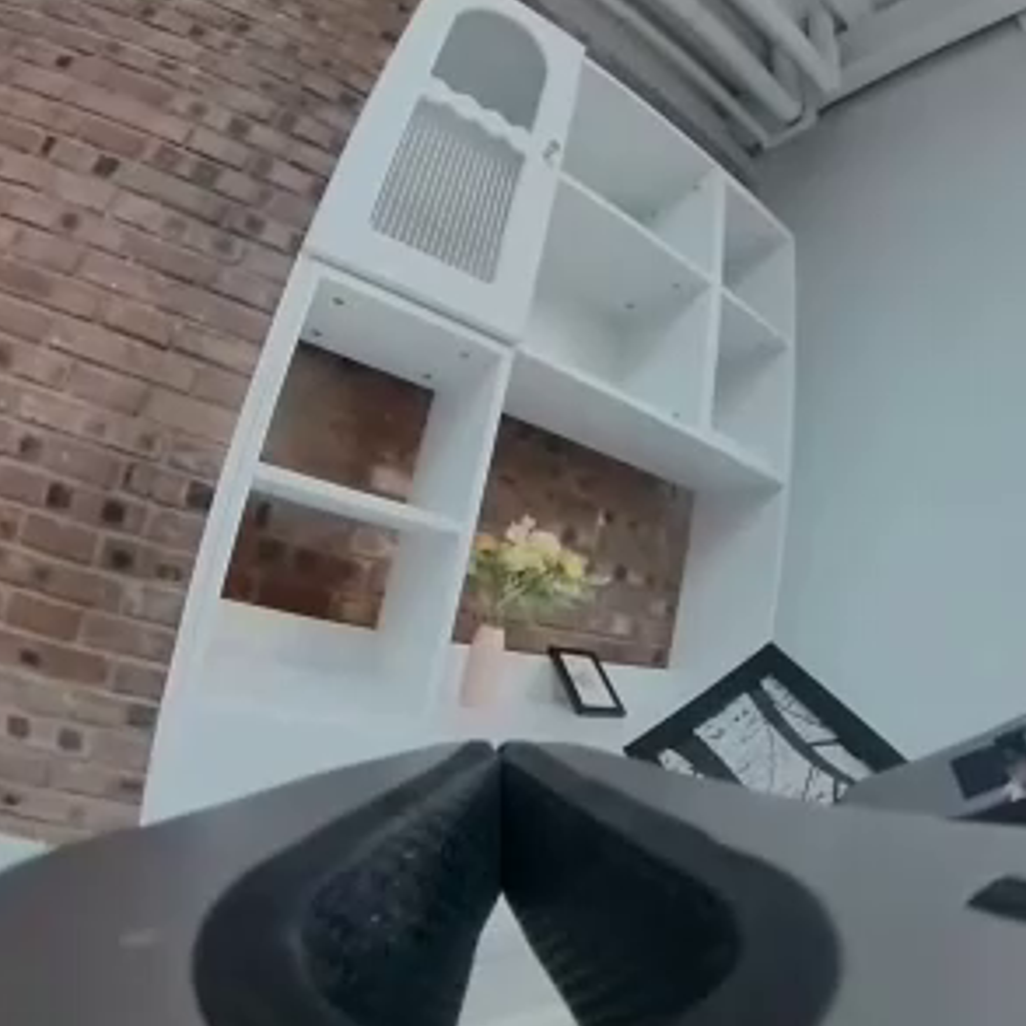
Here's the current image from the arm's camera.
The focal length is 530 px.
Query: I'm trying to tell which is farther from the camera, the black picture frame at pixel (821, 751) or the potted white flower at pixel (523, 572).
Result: potted white flower
